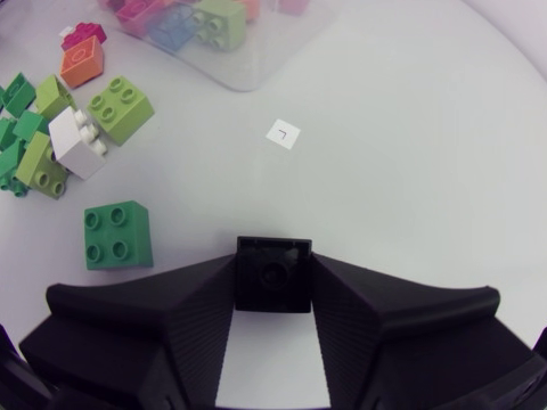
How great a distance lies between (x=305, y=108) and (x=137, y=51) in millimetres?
142

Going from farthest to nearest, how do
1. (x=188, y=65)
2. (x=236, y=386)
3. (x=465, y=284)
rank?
(x=188, y=65) > (x=465, y=284) > (x=236, y=386)

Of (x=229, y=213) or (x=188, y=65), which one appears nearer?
(x=229, y=213)

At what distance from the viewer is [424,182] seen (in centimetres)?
14.6

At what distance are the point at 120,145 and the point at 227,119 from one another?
6.9cm

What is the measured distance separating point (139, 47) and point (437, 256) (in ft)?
0.862

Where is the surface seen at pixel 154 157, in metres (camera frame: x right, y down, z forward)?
(-0.069, -0.027, 0.137)

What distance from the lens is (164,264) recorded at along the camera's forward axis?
0.404 feet

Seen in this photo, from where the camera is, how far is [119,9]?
128 mm

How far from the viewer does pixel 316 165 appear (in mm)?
143

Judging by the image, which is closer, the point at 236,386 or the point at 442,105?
the point at 236,386

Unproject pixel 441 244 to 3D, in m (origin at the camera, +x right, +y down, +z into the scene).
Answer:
(0.104, 0.026, 0.136)

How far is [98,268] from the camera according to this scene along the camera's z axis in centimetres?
10.2

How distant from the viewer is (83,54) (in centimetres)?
13.2

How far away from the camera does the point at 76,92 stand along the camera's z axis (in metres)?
0.146

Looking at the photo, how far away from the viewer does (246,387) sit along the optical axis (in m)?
0.110

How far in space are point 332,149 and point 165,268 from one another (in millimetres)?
113

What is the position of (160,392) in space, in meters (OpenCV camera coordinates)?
(-0.020, 0.034, 0.034)

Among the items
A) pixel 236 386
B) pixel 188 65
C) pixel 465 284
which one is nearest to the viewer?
pixel 236 386

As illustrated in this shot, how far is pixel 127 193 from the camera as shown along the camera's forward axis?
0.428 feet

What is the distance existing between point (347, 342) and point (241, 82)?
14.1 centimetres

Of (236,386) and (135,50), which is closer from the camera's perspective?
(236,386)

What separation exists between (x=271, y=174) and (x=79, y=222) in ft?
0.394
